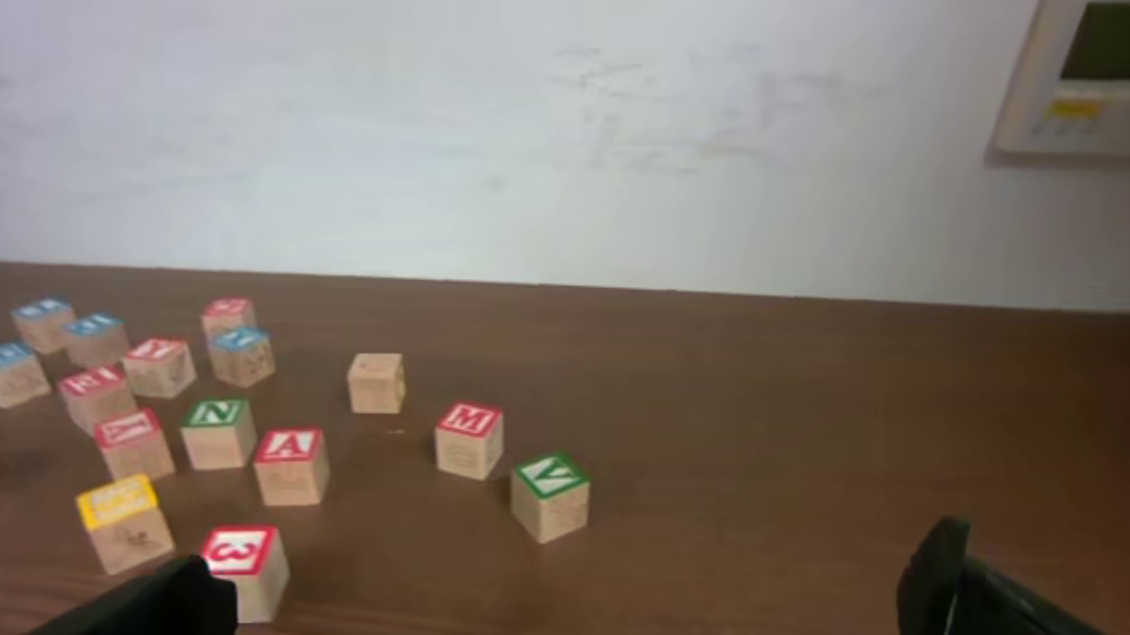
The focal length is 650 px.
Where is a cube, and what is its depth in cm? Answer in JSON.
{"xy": [124, 520], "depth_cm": 30.7}
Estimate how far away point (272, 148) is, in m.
0.594
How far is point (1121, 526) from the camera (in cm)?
35.6
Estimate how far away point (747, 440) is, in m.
0.420
